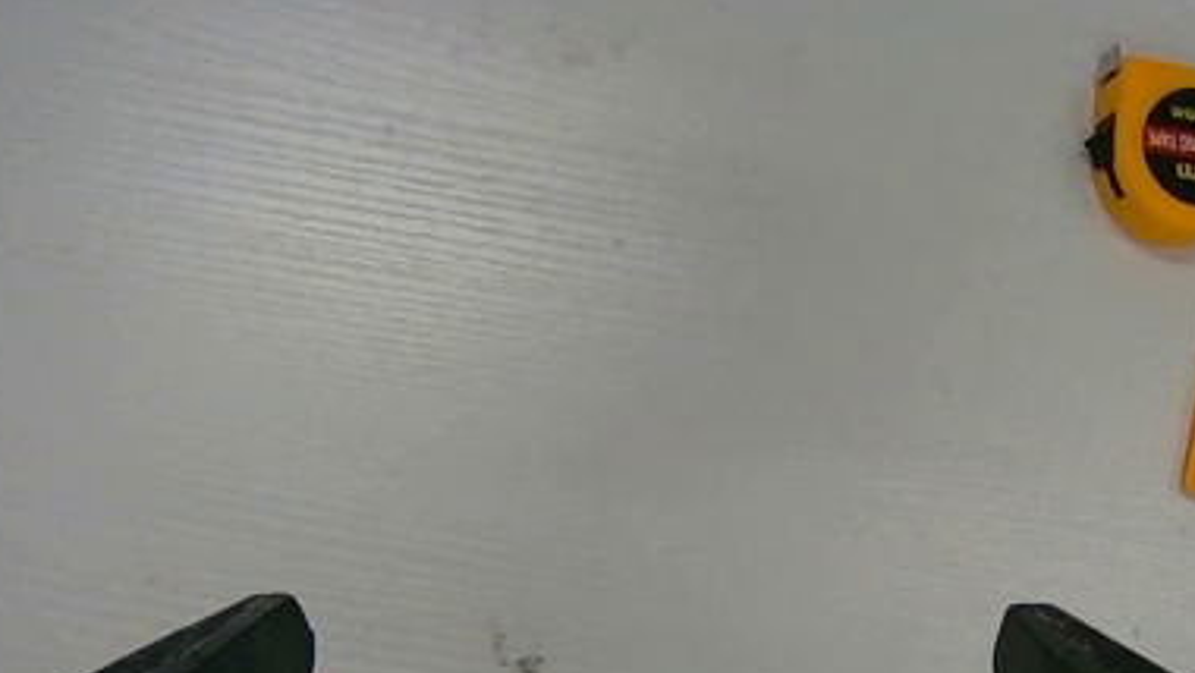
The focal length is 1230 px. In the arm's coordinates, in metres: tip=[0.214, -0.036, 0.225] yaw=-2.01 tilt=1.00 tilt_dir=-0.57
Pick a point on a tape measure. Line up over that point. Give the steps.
Tape measure: at (1180, 149)
Spot straight below the gripper: (522, 619)
Error right in the image: about 0.204 m
Error up in the image: about 0.151 m
Image right, in the arm's axes = (cos(yaw), sin(yaw)) = (cos(-2.01), sin(-2.01)) = (-0.425, -0.905)
Image up, in the arm's axes = (-sin(yaw), cos(yaw)) = (0.905, -0.425)
Move = error right * image right + error up * image up = 0.204 * (-0.425, -0.905) + 0.151 * (0.905, -0.425) = (0.050, -0.249) m
Target = tip + move = (0.214, -0.036) + (0.050, -0.249) = (0.264, -0.285) m
Length of the move = sqrt(0.050^2 + (-0.249)^2) = 0.254 m
Lined up already (within 0.02 m)? 0.254 >= 0.02, so no
